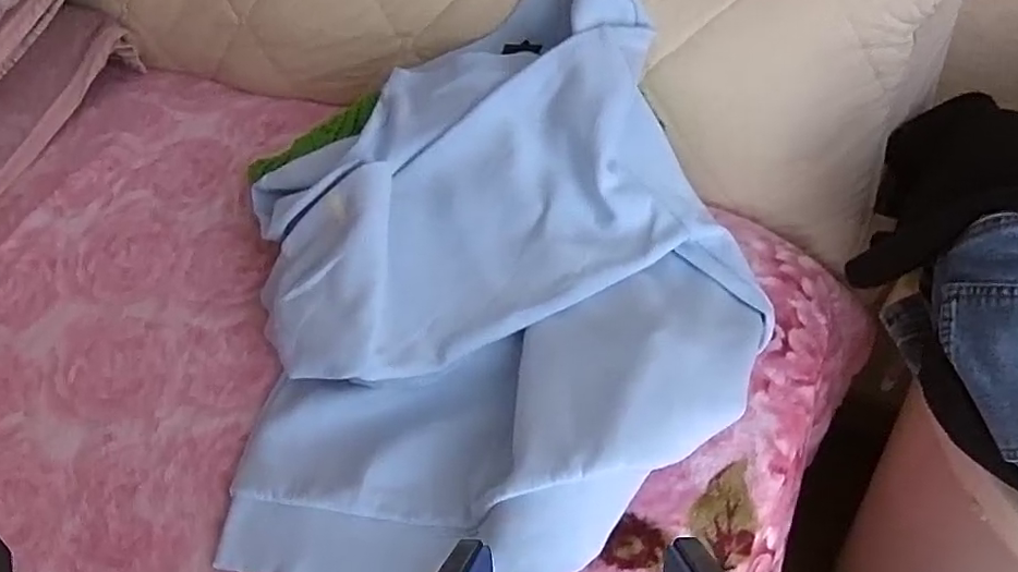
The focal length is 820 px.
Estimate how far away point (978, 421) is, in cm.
48.2
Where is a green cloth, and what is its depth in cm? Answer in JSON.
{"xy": [354, 117], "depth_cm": 68.6}
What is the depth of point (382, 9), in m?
0.704
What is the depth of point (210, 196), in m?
0.746
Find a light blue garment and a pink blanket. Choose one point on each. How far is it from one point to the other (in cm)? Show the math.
Light blue garment: at (512, 318), depth ~ 56.6 cm
Pink blanket: at (70, 391), depth ~ 61.5 cm
Gap across the image ~ 39.3 cm
Depth gap = 61.5 - 56.6 = 4.9 cm
Total distance = sqrt(gap across the image**2 + depth gap**2) = sqrt(39.3**2 + 4.9**2) = 39.6 cm
